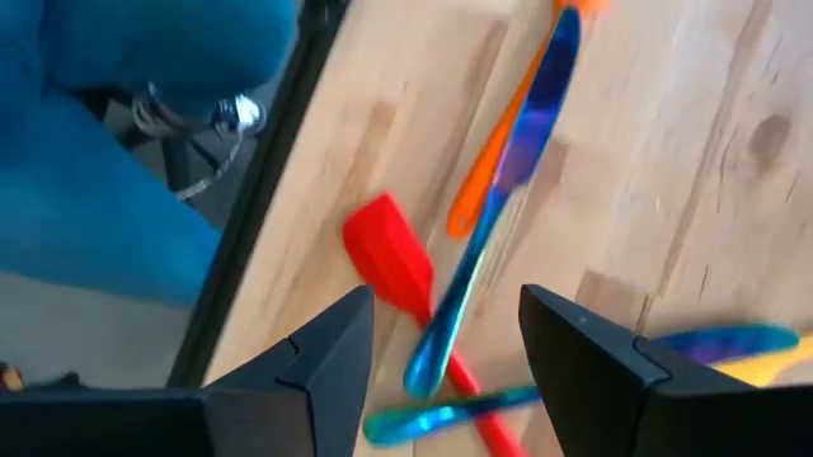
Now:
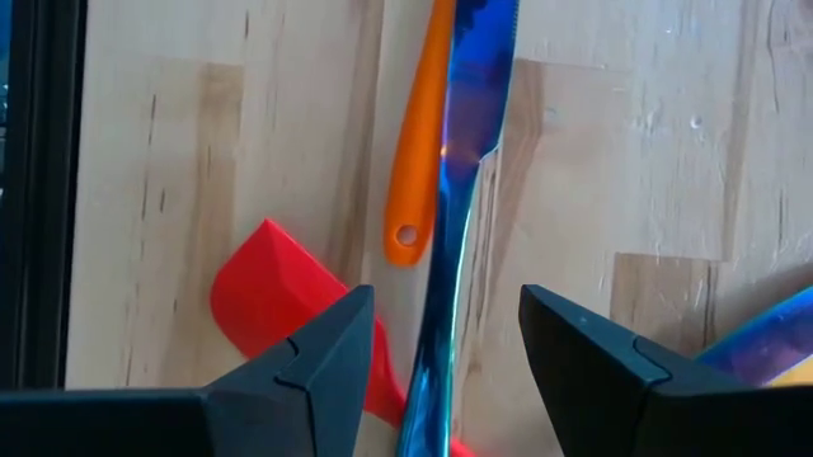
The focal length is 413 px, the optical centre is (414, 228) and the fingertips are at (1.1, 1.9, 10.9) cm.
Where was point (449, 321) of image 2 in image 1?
[467, 282]
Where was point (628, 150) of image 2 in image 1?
[609, 210]
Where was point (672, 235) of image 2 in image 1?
[627, 269]
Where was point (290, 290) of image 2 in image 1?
[389, 236]
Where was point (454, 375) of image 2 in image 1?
[463, 313]
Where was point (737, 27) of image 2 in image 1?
[701, 151]
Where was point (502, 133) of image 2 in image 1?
[533, 179]
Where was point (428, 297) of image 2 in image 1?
[459, 264]
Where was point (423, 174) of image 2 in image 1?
[479, 189]
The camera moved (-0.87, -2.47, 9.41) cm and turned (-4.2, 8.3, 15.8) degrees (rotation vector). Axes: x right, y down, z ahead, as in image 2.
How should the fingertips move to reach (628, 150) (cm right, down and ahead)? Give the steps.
Same point in image 1: (609, 210)
Lens distortion: small
Without the rotation = (609, 210) rotated by (4.2, -8.3, -15.8) degrees = (527, 139)
Disparity in x = 527 − 628 = -101 px
Pixels from centre = 527 − 414 = 113 px
Depth = (focal length × move right − pixels from centre × move ahead) ÷ disparity = (413 × (-0.87) − 113 × 9.41) ÷ (-101) = (-359.31 − 1063.33) ÷ (-101) = -1422.64 ÷ (-101) = 14.1 cm
Right of the camera = (x − centre x) × depth ÷ focal length = (628 − 414) × 14.1 ÷ 413 = 7.3 cm
Down from the camera = (y − centre y) × depth ÷ focal length = (150 − 228) × 14.1 ÷ 413 = -2.7 cm
From the fingertips = (right, down, depth) − fingertips = (7.3, -2.7, 14.1) − (1.1, 1.9, 10.9) = (6.2, -4.6, 3.2) cm
Would the fingertips close on that exact spot? no
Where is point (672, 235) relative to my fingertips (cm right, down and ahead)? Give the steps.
Same point in image 1: (627, 269)
Lens distortion: small
Without the rotation = (627, 269) rotated by (4.2, -8.3, -15.8) degrees = (556, 189)
Disparity in x = 556 − 672 = -116 px
Pixels from centre = 556 − 414 = 142 px
Depth = (focal length × move right − pixels from centre × move ahead) ÷ disparity = (413 × (-0.87) − 142 × 9.41) ÷ (-116) = (-359.31 − 1336.22) ÷ (-116) = -1695.53 ÷ (-116) = 14.6 cm
Right of the camera = (x − centre x) × depth ÷ focal length = (672 − 414) × 14.6 ÷ 413 = 9.1 cm
Down from the camera = (y − centre y) × depth ÷ focal length = (235 − 228) × 14.6 ÷ 413 = 0.2 cm
From the fingertips = (right, down, depth) − fingertips = (9.1, 0.2, 14.6) − (1.1, 1.9, 10.9) = (8.0, -1.7, 3.7) cm
Would the fingertips close on that exact spot? no
